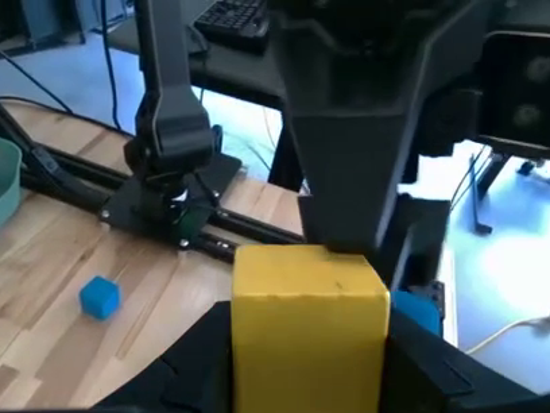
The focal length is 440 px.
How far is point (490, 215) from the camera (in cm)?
235.5
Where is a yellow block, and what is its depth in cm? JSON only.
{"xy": [306, 336], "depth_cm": 8.3}
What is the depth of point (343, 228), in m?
0.096
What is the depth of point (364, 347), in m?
0.084
